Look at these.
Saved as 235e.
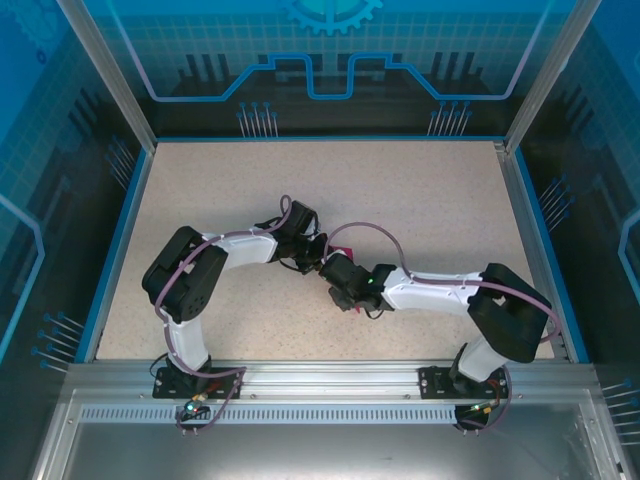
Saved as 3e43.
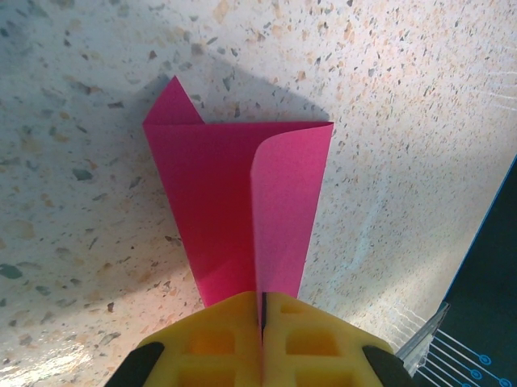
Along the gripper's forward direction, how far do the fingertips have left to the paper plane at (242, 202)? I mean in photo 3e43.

Roughly 0.5 inches

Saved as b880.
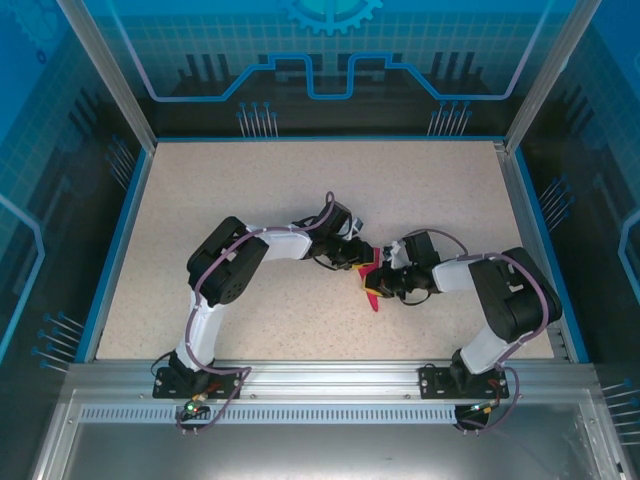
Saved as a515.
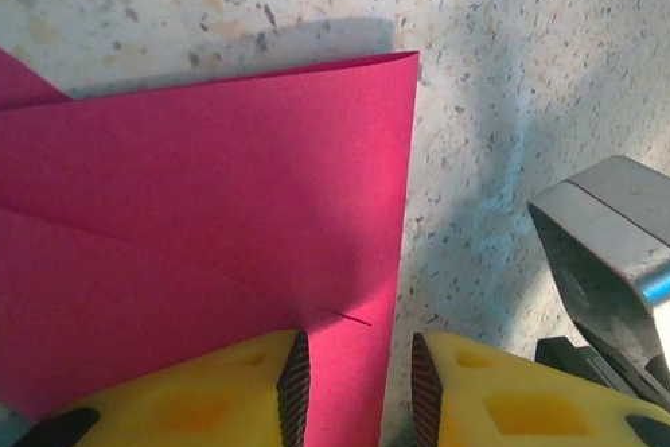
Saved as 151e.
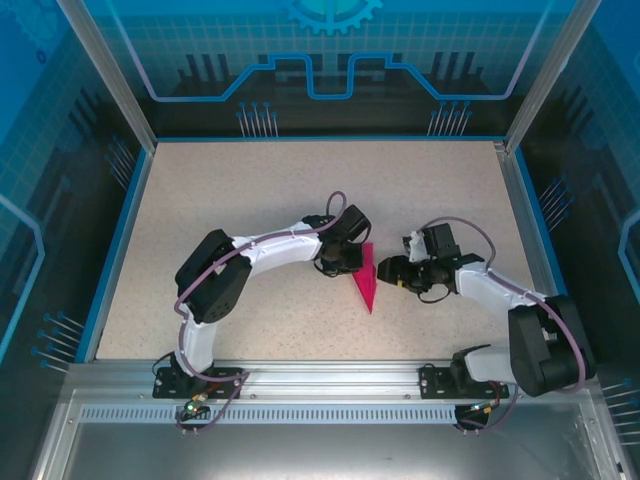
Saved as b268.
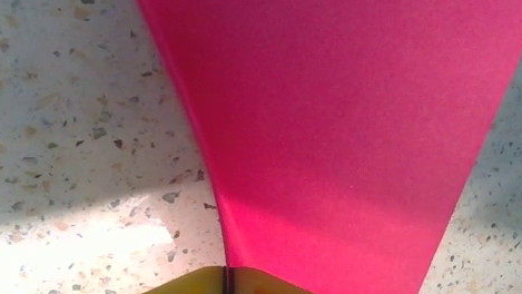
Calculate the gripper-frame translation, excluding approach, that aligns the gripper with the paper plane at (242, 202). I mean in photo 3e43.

Left: 0.2 inches; up: 1.1 inches

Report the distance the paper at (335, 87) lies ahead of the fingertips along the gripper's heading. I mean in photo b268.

Roughly 1.0 inches

